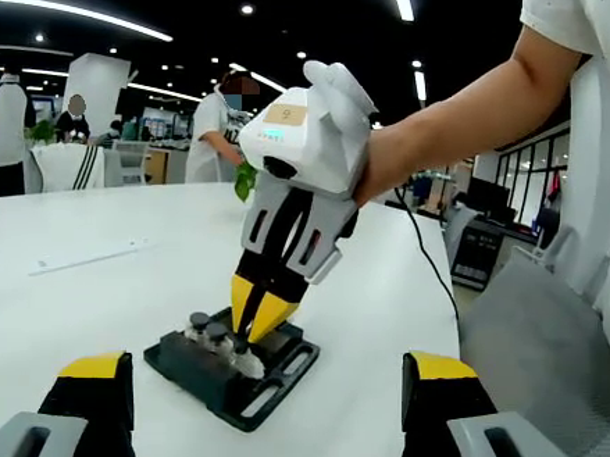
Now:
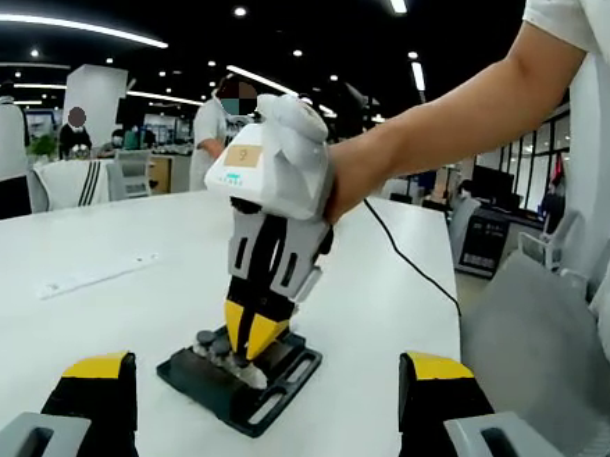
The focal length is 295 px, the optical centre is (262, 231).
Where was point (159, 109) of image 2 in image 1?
[158, 103]
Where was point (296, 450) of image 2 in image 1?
[293, 447]
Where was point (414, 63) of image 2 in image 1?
[417, 72]
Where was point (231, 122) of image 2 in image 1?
[232, 117]
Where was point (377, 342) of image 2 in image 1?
[376, 340]
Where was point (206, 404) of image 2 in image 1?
[196, 394]
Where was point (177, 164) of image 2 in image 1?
[173, 159]
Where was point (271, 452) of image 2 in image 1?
[266, 447]
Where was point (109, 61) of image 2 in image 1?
[112, 51]
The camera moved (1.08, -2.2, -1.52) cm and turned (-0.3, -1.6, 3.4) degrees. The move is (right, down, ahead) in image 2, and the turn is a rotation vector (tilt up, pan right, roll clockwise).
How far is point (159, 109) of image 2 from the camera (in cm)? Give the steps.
Match in image 1: (158, 103)
Lens distortion: too large to triangulate
Depth: about 549.0 cm
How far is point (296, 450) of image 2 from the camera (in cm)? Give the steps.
Match in image 1: (293, 447)
Lens distortion: too large to triangulate
Depth: about 21.0 cm
